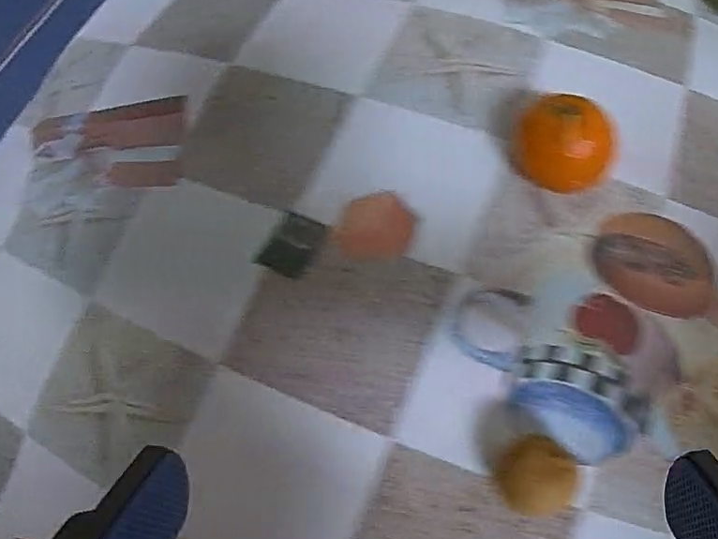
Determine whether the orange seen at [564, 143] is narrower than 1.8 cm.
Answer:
No
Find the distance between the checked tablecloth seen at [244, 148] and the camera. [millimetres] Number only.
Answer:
228
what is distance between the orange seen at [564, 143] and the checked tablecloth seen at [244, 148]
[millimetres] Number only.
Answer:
129
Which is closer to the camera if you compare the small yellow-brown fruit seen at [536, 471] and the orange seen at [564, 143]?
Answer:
small yellow-brown fruit
